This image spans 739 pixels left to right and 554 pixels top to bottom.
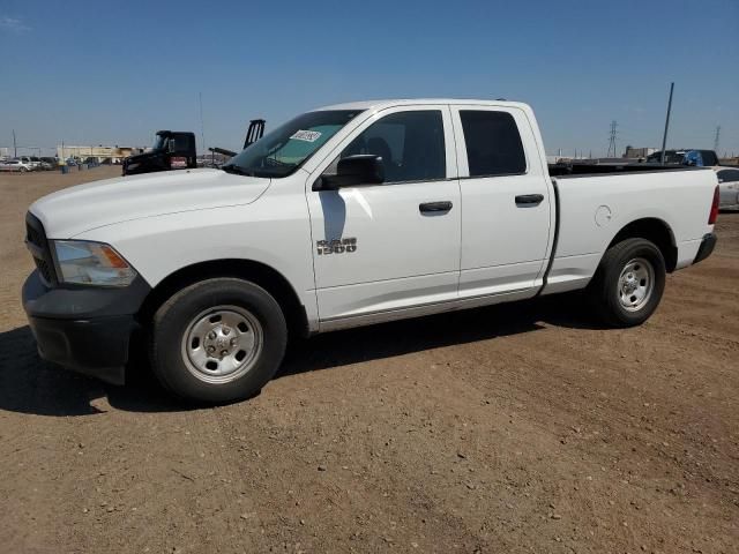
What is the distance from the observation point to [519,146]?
4.86 metres

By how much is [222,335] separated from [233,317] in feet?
0.44

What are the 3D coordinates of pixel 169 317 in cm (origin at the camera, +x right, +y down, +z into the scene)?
(-120, 24, 354)

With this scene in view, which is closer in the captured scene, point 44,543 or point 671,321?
point 44,543

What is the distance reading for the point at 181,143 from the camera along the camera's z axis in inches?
725

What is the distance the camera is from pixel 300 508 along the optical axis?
2787mm

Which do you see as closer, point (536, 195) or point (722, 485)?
point (722, 485)

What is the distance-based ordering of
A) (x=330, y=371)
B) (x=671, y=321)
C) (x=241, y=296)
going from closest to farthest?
1. (x=241, y=296)
2. (x=330, y=371)
3. (x=671, y=321)

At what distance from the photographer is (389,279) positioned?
4.23 m

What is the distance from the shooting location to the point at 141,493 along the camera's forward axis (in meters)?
2.91

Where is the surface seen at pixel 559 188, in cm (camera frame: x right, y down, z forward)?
(156, -73, 489)

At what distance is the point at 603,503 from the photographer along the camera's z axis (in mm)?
2818

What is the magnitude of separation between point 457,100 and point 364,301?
1.79 meters

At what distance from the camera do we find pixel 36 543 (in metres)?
2.55

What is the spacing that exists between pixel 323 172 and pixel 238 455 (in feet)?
6.16

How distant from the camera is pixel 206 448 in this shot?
3328mm

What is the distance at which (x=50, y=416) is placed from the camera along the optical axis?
3699 mm

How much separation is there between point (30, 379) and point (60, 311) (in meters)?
1.18

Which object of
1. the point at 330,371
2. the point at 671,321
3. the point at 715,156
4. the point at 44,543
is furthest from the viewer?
the point at 715,156

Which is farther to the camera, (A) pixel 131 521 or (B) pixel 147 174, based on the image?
(B) pixel 147 174

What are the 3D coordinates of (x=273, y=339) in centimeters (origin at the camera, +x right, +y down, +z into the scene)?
(-63, 41, 390)

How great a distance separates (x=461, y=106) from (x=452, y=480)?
2.88m

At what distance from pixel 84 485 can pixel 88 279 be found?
1140mm
